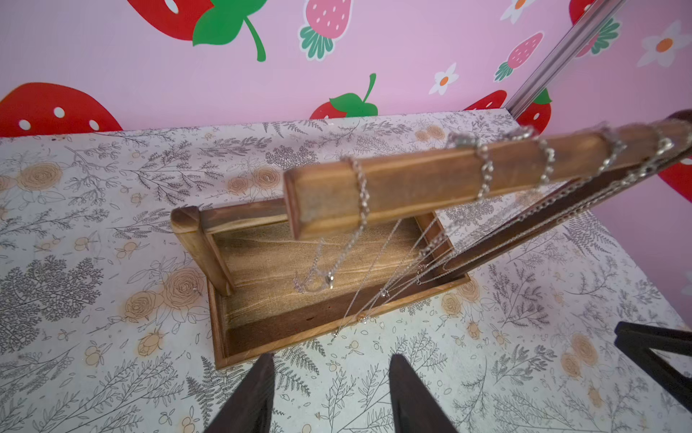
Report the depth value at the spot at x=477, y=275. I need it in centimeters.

around 34.7 cm

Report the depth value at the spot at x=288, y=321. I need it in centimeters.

around 26.8 cm

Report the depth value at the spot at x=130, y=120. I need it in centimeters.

around 34.5 cm

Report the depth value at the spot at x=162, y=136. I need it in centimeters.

around 35.0 cm

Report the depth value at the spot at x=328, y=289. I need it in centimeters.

around 29.3 cm

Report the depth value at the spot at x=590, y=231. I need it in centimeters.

around 44.1 cm

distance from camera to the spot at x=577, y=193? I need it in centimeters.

around 17.8 cm

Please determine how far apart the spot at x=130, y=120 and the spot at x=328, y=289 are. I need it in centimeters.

around 35.9 cm

